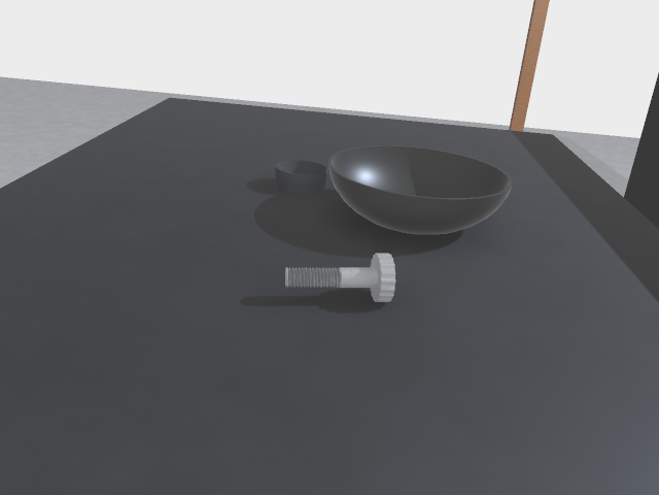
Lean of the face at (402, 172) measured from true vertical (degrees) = 37°
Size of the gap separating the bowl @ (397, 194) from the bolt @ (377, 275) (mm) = 86 mm
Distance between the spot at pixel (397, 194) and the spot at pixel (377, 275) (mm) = 113 mm
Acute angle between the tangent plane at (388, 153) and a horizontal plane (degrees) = 77°
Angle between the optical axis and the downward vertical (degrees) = 67°
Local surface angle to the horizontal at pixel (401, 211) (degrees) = 63°
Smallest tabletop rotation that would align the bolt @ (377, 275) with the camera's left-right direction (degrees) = 9°
